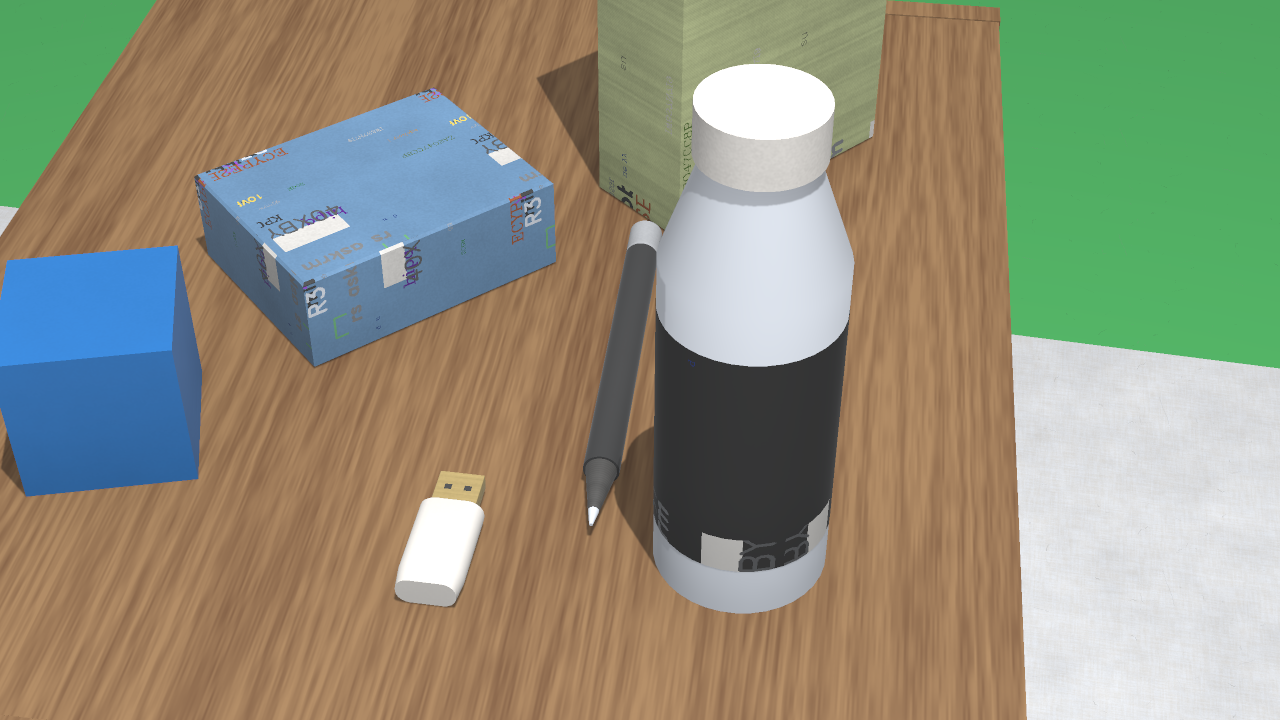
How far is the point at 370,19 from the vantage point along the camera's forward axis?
0.685 meters

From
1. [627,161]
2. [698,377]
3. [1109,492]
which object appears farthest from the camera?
[1109,492]

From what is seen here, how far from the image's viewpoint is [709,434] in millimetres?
425

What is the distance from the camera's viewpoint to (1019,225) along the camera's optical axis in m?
2.921

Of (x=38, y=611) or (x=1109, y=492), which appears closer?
(x=38, y=611)

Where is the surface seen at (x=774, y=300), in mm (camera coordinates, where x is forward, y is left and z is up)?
(400, -29, 13)

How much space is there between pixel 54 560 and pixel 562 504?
0.429ft

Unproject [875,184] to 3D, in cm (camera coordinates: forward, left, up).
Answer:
(60.5, -7.7, 5.7)

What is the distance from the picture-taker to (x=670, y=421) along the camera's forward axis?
43.3 cm

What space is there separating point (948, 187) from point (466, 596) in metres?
0.230

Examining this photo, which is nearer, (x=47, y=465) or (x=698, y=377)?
(x=698, y=377)

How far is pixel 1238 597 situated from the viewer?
106.9 centimetres

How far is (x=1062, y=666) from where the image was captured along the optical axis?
102.8 centimetres

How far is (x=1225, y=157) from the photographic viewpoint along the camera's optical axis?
120.87 inches

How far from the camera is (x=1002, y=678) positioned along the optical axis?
446mm

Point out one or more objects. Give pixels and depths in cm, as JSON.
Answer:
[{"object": "pen", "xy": [620, 365], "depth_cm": 51.9}, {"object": "cube", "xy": [99, 370], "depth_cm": 46.9}]

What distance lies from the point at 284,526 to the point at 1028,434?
769 millimetres

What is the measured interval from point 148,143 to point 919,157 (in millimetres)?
258
